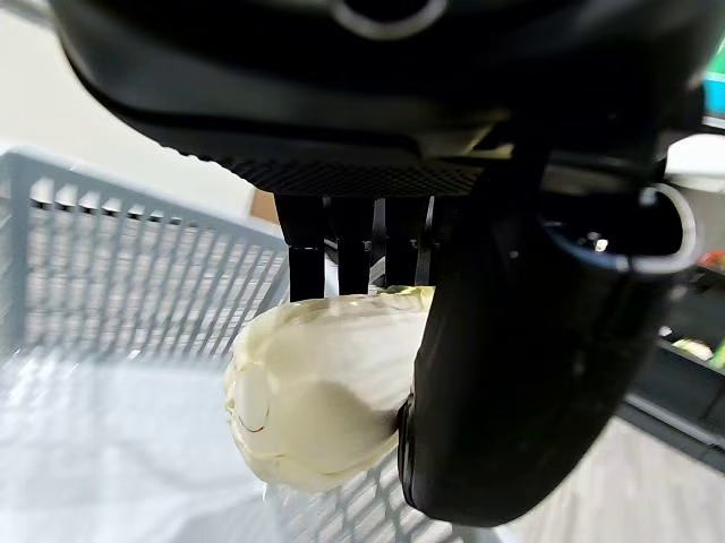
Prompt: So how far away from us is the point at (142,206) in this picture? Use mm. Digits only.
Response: 271

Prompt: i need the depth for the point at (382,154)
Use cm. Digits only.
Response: 6.1

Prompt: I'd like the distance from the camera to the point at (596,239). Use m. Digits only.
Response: 0.052

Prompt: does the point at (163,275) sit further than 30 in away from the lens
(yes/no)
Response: No.

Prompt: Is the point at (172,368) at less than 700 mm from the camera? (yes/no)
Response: Yes.

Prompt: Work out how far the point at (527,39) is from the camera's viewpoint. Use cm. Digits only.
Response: 4.4

